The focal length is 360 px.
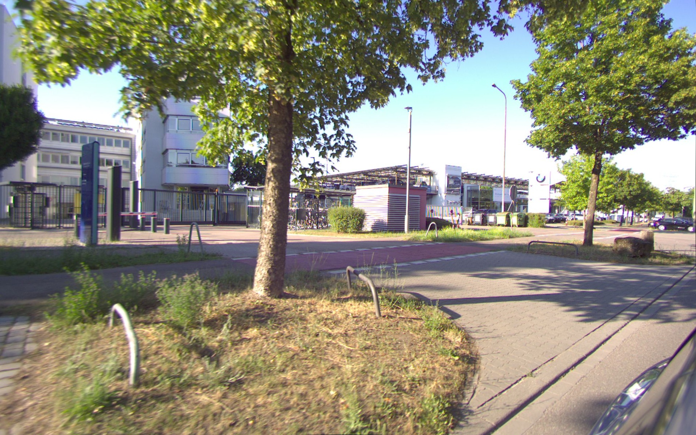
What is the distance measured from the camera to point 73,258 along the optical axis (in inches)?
302

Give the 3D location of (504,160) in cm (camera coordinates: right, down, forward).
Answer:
(1729, -549, 3852)

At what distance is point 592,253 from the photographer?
40.8 ft

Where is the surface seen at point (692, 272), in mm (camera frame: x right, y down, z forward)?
(9337, 1531, 9617)

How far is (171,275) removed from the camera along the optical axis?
259 inches

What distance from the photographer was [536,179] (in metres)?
38.9

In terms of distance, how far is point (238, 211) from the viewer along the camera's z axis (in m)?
29.9

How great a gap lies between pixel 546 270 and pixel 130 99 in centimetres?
909

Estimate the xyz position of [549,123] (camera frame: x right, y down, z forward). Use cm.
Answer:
(811, -341, 1415)

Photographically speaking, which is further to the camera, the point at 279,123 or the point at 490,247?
the point at 490,247

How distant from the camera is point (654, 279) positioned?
328 inches

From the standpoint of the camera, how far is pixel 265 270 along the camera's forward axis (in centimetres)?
736

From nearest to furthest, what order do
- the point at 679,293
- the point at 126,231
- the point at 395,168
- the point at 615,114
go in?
the point at 679,293
the point at 615,114
the point at 126,231
the point at 395,168

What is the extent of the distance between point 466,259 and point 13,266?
1014 centimetres

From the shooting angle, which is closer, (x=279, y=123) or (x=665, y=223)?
(x=279, y=123)

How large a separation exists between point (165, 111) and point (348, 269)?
527 cm

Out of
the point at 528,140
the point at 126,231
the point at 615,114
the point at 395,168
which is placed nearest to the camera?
the point at 615,114

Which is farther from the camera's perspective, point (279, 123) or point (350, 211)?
point (350, 211)

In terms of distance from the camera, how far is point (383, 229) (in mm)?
22947

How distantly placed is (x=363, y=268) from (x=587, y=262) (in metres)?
6.90

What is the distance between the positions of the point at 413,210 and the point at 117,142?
228 feet

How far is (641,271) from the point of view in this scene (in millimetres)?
9385

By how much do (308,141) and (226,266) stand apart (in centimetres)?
270
